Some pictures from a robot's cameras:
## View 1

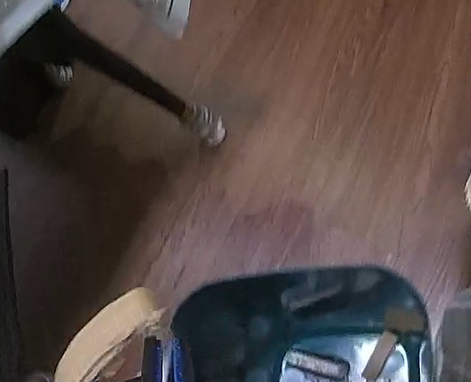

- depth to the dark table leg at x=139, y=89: 65.3 cm
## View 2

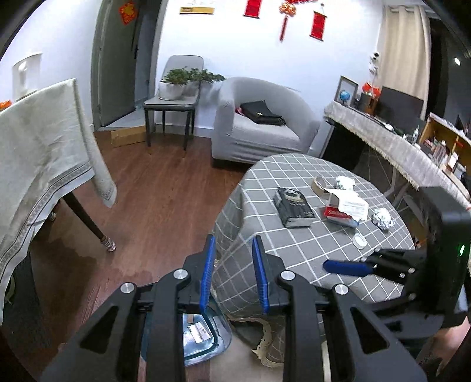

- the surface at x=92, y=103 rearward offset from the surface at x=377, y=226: 111.7 cm
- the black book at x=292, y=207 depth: 28.0 cm
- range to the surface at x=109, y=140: 149.2 cm
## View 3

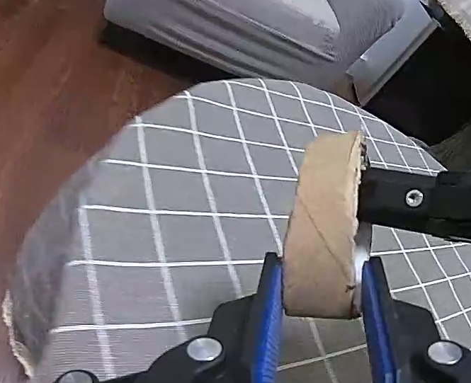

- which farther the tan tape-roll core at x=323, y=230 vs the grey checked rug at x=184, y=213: the grey checked rug
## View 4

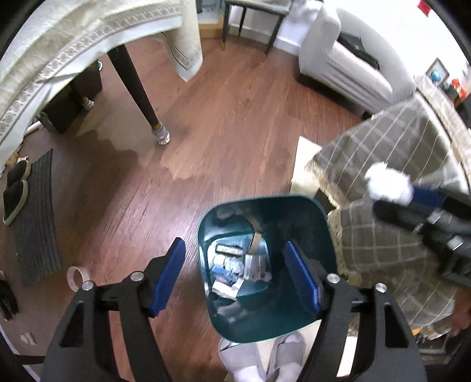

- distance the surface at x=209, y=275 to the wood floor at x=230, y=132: 52.2 cm
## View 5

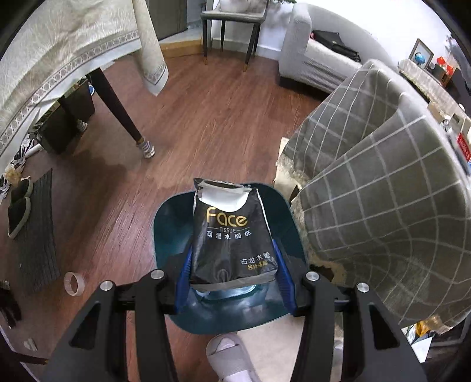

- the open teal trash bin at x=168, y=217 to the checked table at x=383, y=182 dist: 31.5 cm
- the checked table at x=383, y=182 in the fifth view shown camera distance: 12.9 cm
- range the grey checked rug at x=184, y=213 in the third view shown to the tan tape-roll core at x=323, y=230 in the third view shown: 15.1 cm
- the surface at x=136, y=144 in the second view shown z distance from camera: 147.6 cm
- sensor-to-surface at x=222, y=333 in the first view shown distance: 43.9 cm
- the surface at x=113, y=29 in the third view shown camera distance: 120.1 cm
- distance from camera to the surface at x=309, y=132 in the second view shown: 110.6 cm
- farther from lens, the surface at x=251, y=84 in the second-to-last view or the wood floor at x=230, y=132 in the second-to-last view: the surface at x=251, y=84 in the second-to-last view
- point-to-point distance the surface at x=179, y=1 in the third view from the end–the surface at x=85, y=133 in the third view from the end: 38.3 cm
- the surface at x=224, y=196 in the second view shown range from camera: 112.3 cm
